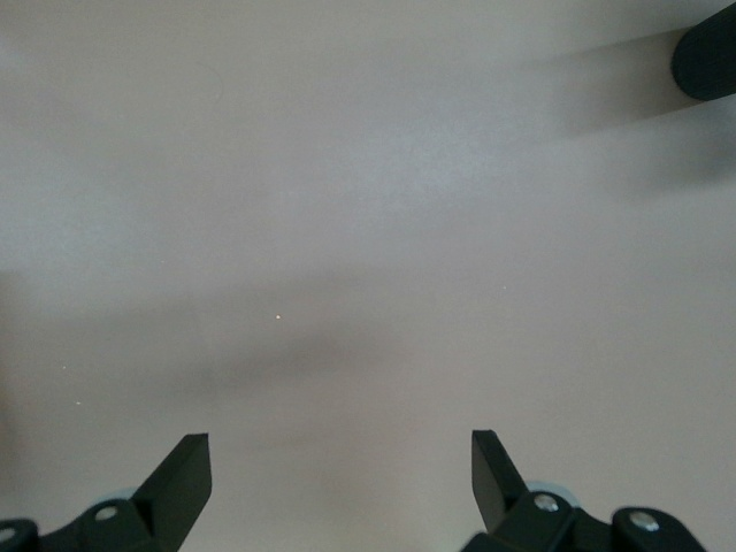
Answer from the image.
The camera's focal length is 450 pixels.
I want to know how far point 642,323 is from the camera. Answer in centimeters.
60.8 centimeters

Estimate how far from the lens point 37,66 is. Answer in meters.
0.564 meters

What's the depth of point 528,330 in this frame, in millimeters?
611 millimeters

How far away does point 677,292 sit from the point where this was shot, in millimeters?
602 millimeters

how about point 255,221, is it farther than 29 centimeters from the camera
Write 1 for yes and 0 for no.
1

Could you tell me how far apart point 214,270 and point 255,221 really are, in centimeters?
8.9 centimeters

